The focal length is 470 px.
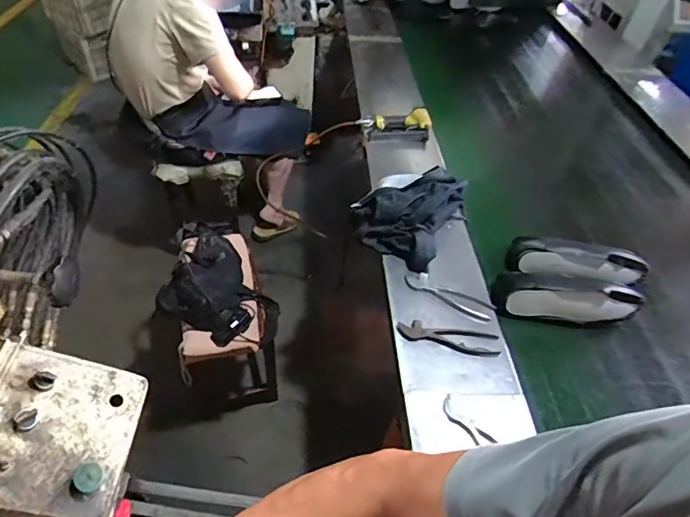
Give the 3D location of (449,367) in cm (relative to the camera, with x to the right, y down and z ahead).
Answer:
(20.0, 21.1, 92.8)

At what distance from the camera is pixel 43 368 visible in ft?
2.305

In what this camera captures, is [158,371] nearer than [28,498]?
No

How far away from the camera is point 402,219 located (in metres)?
1.086

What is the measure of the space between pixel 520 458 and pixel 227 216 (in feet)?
5.880

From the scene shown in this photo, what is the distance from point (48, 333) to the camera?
80.4cm

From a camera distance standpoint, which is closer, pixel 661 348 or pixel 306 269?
pixel 661 348

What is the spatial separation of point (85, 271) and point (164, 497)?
3.318ft

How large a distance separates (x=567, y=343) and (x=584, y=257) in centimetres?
21.7

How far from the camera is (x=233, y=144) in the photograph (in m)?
1.673

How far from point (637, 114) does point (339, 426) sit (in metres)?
1.444

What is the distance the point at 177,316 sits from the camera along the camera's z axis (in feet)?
3.932

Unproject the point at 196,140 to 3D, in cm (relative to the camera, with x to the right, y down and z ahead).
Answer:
(-50.9, -40.2, 156.3)

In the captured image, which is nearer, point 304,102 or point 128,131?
point 128,131

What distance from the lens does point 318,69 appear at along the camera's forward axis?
2.440 m

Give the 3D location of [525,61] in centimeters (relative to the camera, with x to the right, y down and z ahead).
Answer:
(72.7, -80.1, 196.7)

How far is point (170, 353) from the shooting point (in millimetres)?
1430

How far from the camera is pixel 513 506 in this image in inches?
11.91

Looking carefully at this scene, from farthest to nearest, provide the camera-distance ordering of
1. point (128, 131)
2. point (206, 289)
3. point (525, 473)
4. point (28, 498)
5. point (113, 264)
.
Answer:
point (113, 264), point (128, 131), point (206, 289), point (28, 498), point (525, 473)

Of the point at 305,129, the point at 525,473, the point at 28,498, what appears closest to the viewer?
the point at 525,473

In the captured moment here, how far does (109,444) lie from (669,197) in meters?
1.508

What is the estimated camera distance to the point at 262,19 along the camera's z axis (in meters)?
2.016

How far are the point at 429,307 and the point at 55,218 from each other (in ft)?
2.450
